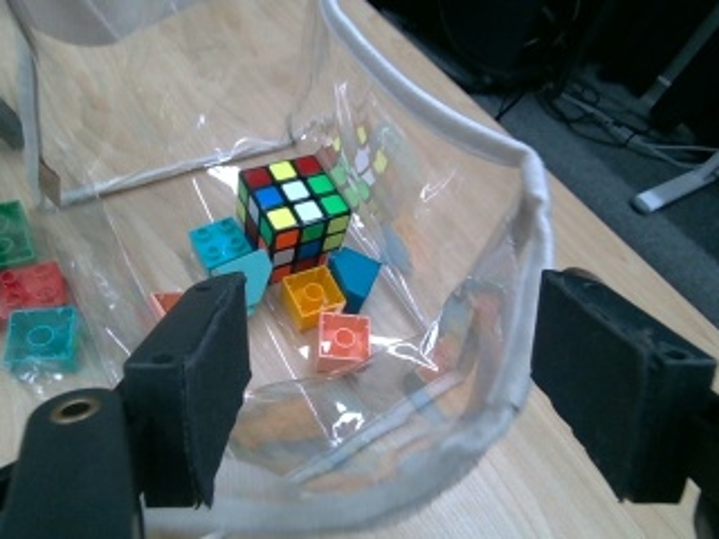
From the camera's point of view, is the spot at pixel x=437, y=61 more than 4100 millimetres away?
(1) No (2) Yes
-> 1
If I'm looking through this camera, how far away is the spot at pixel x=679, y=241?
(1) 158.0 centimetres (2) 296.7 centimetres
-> 1
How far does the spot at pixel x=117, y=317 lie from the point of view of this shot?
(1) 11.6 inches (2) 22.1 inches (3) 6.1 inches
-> 1
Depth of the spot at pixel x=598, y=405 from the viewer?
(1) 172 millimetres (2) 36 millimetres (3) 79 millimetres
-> 3
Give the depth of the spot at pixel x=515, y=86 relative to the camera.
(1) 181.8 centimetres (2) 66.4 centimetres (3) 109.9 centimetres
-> 1
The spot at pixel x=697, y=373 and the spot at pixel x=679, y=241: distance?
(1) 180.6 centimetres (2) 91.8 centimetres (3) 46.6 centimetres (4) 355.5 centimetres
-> 1
